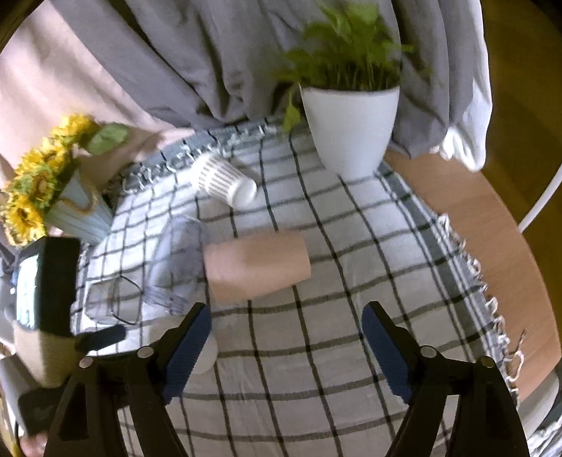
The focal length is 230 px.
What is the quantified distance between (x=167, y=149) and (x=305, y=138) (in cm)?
30.0

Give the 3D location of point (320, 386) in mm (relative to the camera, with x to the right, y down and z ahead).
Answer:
(40, 161, 194)

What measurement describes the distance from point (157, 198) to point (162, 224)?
3.28 inches

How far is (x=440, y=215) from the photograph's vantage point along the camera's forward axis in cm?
28.0

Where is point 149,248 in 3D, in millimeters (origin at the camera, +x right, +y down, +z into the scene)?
(-226, 30, 348)

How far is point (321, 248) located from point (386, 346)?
0.692 feet

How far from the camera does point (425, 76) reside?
9.42 inches

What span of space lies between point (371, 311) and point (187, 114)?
458 millimetres

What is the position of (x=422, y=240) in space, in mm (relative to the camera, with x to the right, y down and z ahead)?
(186, 13, 261)

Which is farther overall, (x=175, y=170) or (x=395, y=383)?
(x=175, y=170)

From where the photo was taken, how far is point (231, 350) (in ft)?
0.766

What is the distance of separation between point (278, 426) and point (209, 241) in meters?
0.262

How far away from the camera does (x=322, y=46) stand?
9.07 inches

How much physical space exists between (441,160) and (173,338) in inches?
18.38

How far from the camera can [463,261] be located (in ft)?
0.748

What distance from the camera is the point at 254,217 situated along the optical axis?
0.337m

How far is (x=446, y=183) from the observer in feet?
1.032

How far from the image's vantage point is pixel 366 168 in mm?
331

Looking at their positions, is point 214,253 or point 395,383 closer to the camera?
point 395,383

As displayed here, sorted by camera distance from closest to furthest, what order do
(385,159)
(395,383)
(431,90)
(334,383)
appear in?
(395,383), (334,383), (431,90), (385,159)

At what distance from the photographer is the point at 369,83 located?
0.248 meters

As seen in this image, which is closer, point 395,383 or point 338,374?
point 395,383

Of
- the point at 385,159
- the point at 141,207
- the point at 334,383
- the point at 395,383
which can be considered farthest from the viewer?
the point at 141,207
